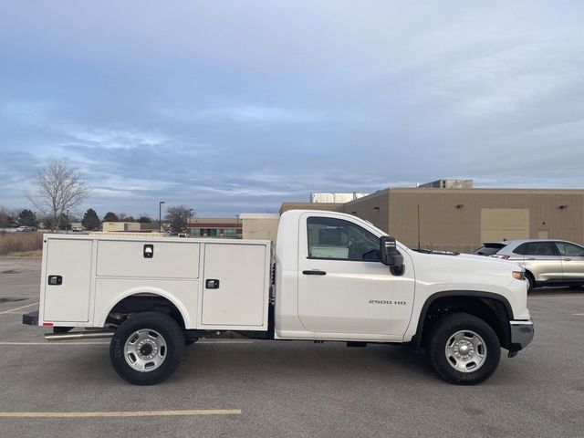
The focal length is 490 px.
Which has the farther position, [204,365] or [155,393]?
[204,365]

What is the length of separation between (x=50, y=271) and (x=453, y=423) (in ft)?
15.2

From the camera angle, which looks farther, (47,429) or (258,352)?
(258,352)

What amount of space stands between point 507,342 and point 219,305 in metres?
3.49

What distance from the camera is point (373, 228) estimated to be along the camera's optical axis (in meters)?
6.04

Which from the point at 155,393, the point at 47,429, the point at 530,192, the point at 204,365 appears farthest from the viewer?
the point at 530,192

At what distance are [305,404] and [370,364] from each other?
1.87 m

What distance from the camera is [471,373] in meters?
5.82

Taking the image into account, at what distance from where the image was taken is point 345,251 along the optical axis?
5926mm

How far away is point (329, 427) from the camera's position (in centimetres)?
458

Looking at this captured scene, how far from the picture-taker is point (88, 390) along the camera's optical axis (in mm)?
5609

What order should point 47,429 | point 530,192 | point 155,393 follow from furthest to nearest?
1. point 530,192
2. point 155,393
3. point 47,429

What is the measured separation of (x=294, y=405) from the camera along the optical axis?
5.13 m

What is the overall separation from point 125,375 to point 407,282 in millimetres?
3440

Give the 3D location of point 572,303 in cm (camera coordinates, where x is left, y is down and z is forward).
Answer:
(-718, 216, 1262)

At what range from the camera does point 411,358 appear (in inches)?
281

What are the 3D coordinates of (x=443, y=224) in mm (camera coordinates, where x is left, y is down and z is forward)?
(-13198, 515, 42844)

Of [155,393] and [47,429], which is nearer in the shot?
[47,429]

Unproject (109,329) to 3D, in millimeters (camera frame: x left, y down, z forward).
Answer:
(2248, 1362, 6059)

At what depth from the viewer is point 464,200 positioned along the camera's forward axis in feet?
141

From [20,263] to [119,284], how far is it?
2857cm

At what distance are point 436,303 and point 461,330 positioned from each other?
0.42 meters

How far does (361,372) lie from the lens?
6.37m
